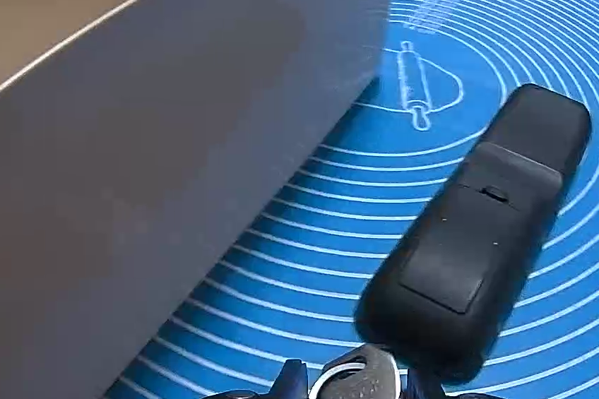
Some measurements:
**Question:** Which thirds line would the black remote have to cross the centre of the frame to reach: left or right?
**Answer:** left

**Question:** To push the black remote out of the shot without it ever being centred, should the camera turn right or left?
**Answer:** left

